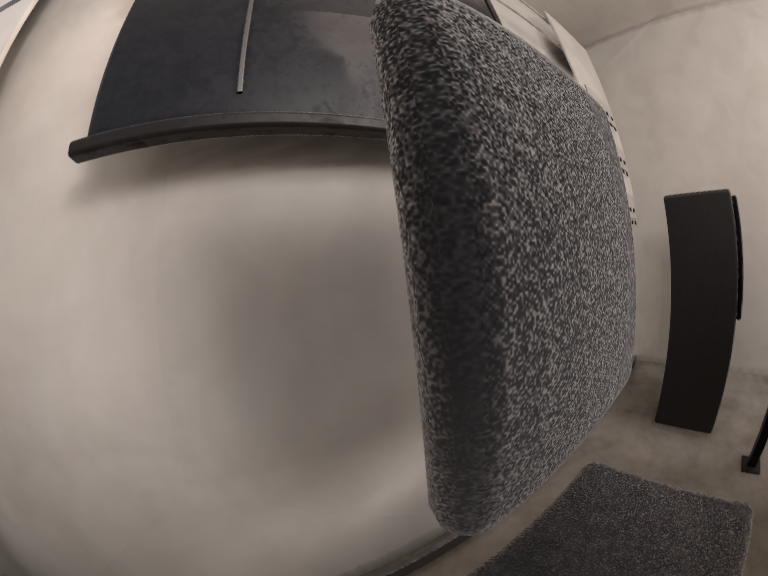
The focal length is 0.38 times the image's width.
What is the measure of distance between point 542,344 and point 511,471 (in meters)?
0.121

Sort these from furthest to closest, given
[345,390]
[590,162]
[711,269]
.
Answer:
[711,269]
[345,390]
[590,162]

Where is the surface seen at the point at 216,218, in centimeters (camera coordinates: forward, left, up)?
(52.8, 35.2, 14.6)

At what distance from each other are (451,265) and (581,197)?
0.212m

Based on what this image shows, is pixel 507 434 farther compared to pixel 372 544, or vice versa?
pixel 372 544

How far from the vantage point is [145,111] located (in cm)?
33.1

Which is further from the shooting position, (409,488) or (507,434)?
(409,488)

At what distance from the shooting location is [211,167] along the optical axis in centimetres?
51.5

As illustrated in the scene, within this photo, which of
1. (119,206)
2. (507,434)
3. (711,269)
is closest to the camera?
(507,434)

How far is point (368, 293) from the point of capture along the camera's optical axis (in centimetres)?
69.9

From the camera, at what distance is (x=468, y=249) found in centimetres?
18.5

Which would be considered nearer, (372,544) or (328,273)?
(328,273)

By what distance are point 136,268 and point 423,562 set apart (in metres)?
1.241

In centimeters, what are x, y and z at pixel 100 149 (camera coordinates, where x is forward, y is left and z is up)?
(29.3, 50.3, 24.6)

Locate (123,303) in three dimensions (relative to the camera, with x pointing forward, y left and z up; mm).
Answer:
(430, 541, -32)

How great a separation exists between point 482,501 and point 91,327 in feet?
2.438

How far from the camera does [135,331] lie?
44.3cm

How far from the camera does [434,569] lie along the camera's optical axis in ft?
2.243

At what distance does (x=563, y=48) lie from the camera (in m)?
1.180

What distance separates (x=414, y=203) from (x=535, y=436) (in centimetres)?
23.7

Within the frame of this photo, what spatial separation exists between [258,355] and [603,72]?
3.268 m

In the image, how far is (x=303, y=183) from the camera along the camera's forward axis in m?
0.617

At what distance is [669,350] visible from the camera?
1002mm
